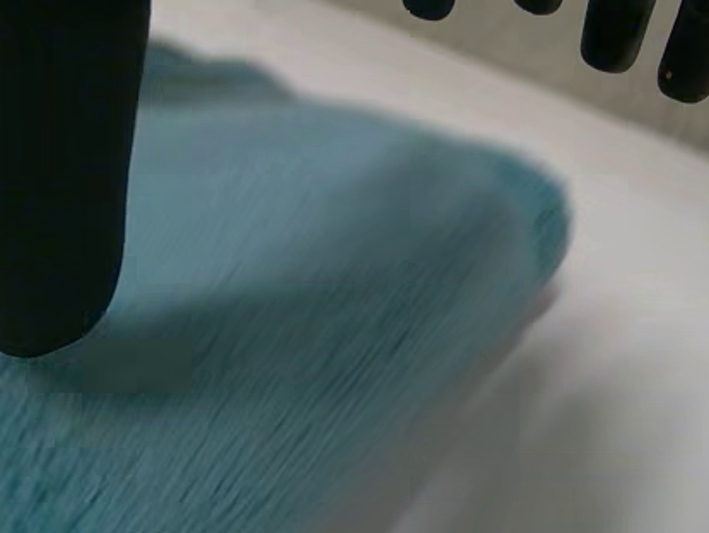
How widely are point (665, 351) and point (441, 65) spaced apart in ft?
1.427

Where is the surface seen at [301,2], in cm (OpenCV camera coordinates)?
(-6.1, -30.6, 77.7)

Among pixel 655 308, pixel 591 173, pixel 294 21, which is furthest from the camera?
pixel 294 21

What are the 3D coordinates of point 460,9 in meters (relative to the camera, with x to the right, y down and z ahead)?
(0.110, -0.266, 0.684)

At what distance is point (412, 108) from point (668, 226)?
0.216 meters

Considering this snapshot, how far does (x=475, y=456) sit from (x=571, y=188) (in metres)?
0.273

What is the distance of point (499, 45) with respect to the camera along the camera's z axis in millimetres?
663

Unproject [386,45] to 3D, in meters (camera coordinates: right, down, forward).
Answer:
(0.034, -0.227, 0.684)

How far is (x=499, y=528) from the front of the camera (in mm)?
196

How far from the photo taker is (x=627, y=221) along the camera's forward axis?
407 mm

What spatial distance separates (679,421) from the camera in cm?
24.8

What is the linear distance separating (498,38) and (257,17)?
24.2 centimetres

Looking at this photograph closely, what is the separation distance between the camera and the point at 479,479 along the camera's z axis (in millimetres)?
209

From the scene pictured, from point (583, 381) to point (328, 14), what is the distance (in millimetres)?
605

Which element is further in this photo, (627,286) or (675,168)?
(675,168)

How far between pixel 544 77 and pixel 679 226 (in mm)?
273

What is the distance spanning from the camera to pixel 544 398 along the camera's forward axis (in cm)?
24.3

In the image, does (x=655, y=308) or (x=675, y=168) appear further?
(x=675, y=168)

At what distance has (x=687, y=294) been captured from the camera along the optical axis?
336mm

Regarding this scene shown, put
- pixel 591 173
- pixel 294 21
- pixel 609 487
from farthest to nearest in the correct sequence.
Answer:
pixel 294 21, pixel 591 173, pixel 609 487

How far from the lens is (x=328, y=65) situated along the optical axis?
581 millimetres

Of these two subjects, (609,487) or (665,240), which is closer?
(609,487)

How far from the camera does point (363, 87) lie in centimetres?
54.8
